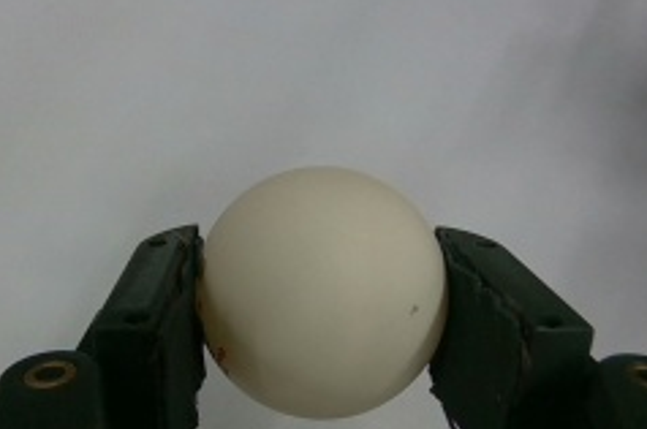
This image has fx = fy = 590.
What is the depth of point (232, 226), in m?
0.079
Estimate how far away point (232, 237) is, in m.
0.078
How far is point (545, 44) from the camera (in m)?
0.246
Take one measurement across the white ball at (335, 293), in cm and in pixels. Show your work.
Physical span ≈ 3.3 cm
Endpoints: (199, 293), (444, 293)
Span in the image = 444 − 199 = 245 px
